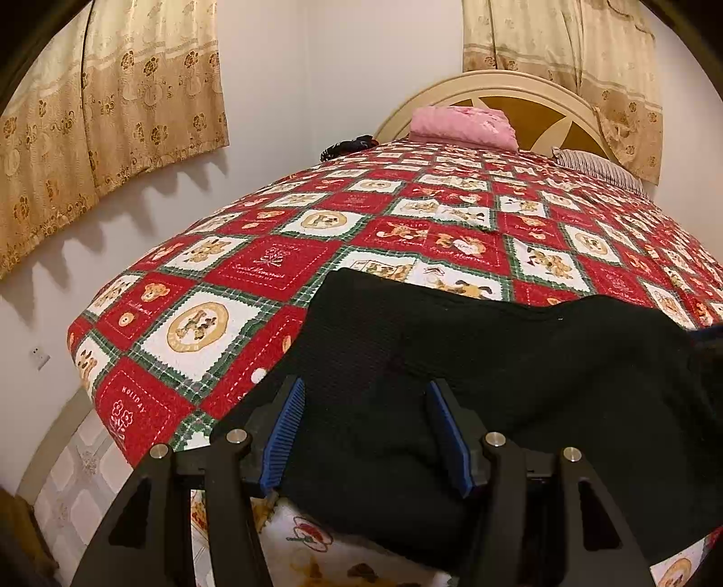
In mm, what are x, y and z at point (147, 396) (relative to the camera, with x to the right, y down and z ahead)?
(-136, 53, 129)

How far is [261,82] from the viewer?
1.11m

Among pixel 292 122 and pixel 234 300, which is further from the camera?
pixel 292 122

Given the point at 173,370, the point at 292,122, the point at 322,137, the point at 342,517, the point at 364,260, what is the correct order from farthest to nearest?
the point at 322,137, the point at 292,122, the point at 364,260, the point at 173,370, the point at 342,517

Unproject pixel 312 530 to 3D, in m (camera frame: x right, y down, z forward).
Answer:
(-0.020, 0.085, 0.082)

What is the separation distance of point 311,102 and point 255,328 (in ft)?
6.87

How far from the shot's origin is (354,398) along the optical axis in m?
0.12

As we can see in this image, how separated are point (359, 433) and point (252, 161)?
162.8 cm

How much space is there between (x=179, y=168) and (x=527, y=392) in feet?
4.57

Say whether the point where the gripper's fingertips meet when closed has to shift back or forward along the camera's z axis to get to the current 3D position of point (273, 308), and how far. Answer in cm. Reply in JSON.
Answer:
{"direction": "forward", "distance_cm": 5.7}

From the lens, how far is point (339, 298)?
158 millimetres

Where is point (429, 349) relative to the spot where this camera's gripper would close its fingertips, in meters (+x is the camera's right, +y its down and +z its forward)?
(0.032, -0.016, 0.001)

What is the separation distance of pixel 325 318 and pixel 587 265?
274mm

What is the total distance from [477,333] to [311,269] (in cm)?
14.3

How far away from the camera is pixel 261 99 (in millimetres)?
1175

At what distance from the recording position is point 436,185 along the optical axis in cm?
44.6

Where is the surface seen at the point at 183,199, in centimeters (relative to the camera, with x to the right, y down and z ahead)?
(-83.1, -51.4, 100.2)

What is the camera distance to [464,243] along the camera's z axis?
0.26m

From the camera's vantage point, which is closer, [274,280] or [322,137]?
[274,280]

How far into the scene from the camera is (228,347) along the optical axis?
16.0 cm

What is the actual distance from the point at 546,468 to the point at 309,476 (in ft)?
0.27

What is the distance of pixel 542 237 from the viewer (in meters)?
0.27

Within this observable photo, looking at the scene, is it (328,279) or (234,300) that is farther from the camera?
(234,300)

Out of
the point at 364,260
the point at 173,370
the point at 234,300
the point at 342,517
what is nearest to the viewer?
the point at 342,517

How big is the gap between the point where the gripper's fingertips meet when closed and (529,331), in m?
0.09

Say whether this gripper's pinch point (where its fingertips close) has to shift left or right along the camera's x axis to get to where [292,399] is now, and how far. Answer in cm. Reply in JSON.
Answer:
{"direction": "left", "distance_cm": 2.7}

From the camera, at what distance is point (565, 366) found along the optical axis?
108 millimetres
